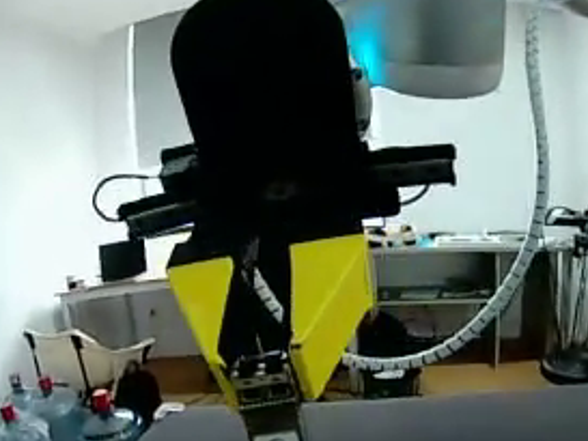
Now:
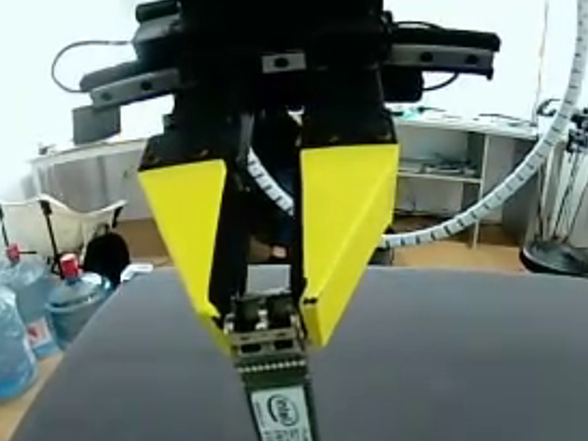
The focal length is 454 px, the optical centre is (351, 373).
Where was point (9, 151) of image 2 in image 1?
[40, 283]
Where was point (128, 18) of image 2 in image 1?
[148, 155]
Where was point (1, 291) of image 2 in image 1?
[33, 420]
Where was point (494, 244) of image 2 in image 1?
[515, 361]
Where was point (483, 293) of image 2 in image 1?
[500, 410]
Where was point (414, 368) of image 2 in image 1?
out of view
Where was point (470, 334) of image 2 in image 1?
out of view
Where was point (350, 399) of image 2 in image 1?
out of view
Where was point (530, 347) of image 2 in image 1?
out of view
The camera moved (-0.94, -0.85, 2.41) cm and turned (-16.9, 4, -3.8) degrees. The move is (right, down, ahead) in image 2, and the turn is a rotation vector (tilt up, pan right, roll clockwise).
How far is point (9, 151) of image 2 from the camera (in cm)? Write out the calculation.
Same point in image 1: (40, 283)
Lens distortion: too large to triangulate
Estimated depth ≈ 172.9 cm
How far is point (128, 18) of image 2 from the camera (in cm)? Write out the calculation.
Same point in image 1: (148, 155)
Lens distortion: too large to triangulate
Estimated depth ≈ 195.6 cm
